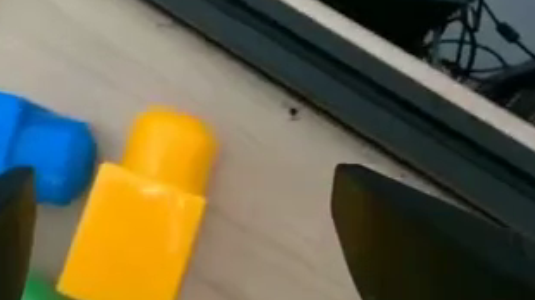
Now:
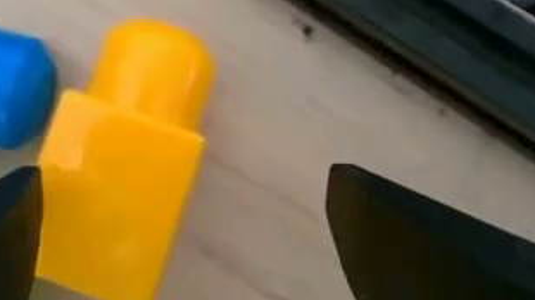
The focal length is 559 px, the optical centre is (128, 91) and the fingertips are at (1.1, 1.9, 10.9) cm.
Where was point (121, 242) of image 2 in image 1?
[142, 276]
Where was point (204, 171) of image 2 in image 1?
[209, 225]
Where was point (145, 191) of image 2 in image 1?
[162, 239]
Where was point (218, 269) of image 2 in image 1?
out of view
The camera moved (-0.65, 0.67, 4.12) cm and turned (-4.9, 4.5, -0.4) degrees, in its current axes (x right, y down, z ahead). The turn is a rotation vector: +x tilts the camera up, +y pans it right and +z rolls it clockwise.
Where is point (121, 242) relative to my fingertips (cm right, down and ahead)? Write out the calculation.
In image 1: (142, 276)
Lens distortion: small
Without the rotation = (142, 276) rotated by (4.9, -4.5, 0.4) degrees = (97, 224)
Shift in x = 97 - 121 = -24 px
Pixels from centre = 97 - 128 = -31 px
Depth = (focal length · move right - pixels from centre · move ahead) / shift = (559 · (-0.65) - (-31) · 4.12) / (-24) = (-363.35 - (-127.72)) / (-24) = -235.63 / (-24) = 9.8 cm
Right of the camera = (x - centre x) · depth / focal length = (121 - 128) · 9.8 / 559 = -0.1 cm
Down from the camera = (y - centre y) · depth / focal length = (242 - 91) · 9.8 / 559 = 2.6 cm
From the fingertips = (right, down, depth) - fingertips = (-0.1, 2.6, 9.8) - (1.1, 1.9, 10.9) = (-1.2, 0.7, -1.1) cm
Between the fingers? yes
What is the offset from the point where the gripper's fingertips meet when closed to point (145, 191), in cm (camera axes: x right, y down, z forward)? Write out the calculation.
In image 1: (162, 239)
Lens distortion: small
Without the rotation = (162, 239) rotated by (4.9, -4.5, 0.4) degrees = (117, 189)
Shift in x = 117 - 145 = -28 px
Pixels from centre = 117 - 128 = -11 px
Depth = (focal length · move right - pixels from centre · move ahead) / shift = (559 · (-0.65) - (-11) · 4.12) / (-28) = (-363.35 - (-45.32)) / (-28) = -318.03 / (-28) = 11.4 cm
Right of the camera = (x - centre x) · depth / focal length = (145 - 128) · 11.4 / 559 = 0.3 cm
Down from the camera = (y - centre y) · depth / focal length = (191 - 91) · 11.4 / 559 = 2.0 cm
From the fingertips = (right, down, depth) - fingertips = (0.3, 2.0, 11.4) - (1.1, 1.9, 10.9) = (-0.8, 0.1, 0.5) cm
Between the fingers? yes
